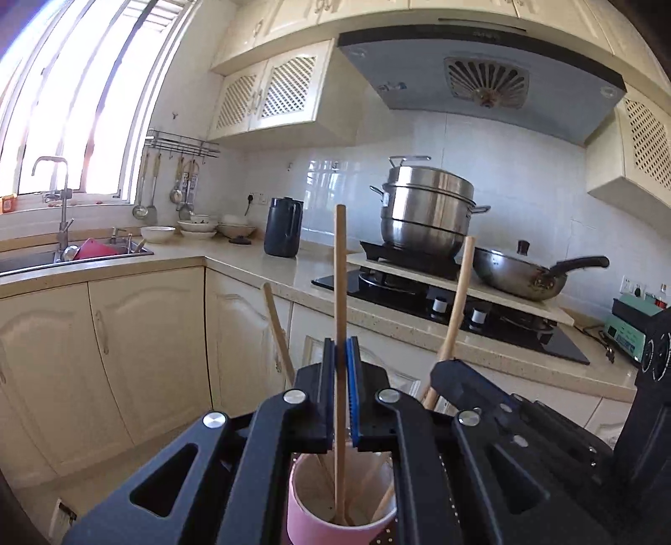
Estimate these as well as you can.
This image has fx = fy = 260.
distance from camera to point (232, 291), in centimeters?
About 74 cm.

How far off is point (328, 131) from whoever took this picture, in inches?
It's 36 in away.

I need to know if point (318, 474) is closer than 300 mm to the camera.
Yes.

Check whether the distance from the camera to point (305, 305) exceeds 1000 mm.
No.

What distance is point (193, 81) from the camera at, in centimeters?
89 cm from the camera.

